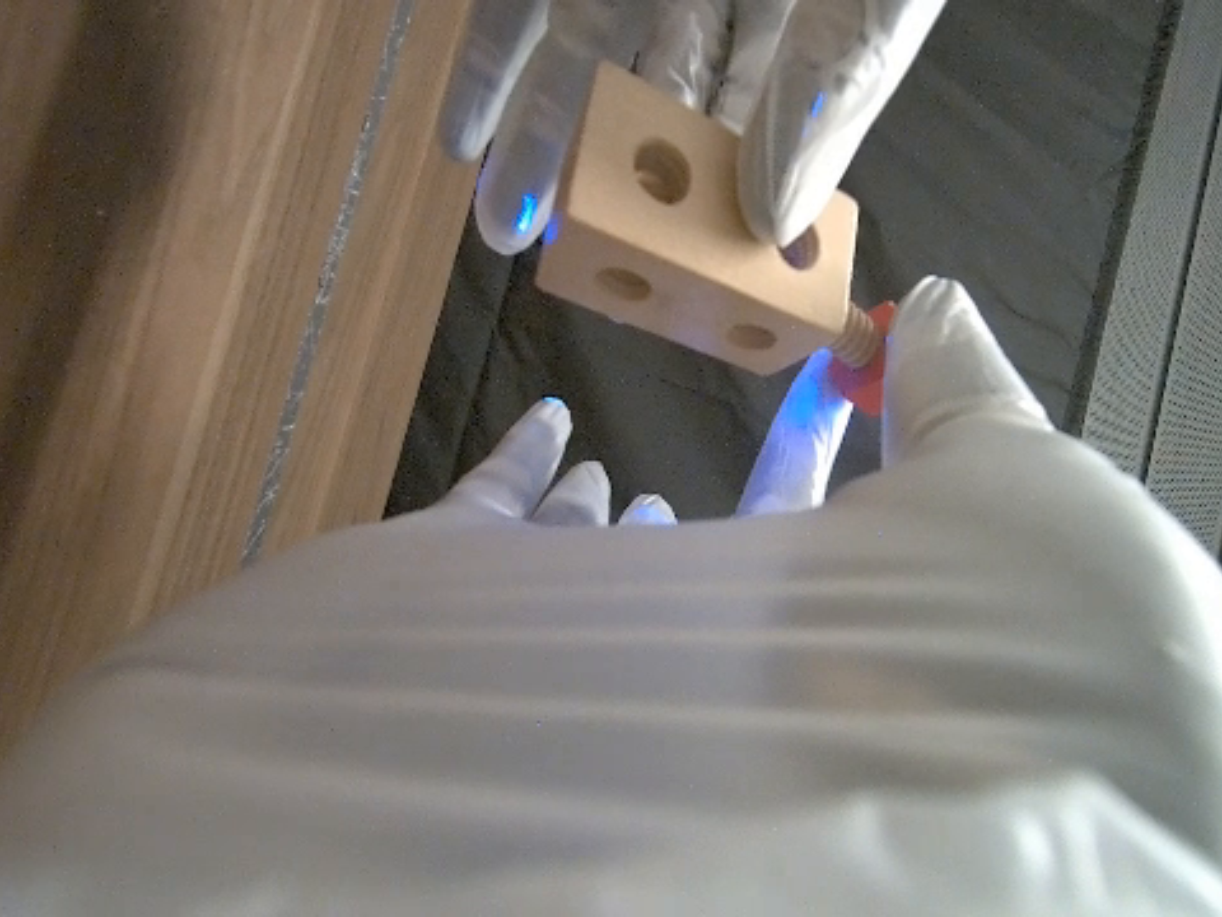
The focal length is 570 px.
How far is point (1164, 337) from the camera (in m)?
1.399
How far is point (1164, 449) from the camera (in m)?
1.319
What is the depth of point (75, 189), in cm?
14.9
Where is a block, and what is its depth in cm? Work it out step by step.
Position in the image: (698, 227)
Opposite edges: (567, 175), (847, 283)
Apparent size = sqrt((847 - 567)^2 + (283 - 175)^2) = 300 px
Actual size ≈ 6.2 cm
Distance = focal length * actual size / apparent size = 570 * 6.2 / 300 = 11.8 cm
